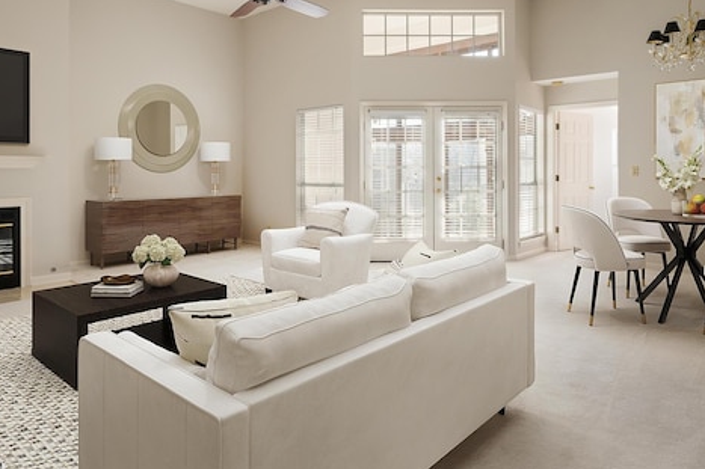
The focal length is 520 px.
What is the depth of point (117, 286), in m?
3.239
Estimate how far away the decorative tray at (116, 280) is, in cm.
336.5
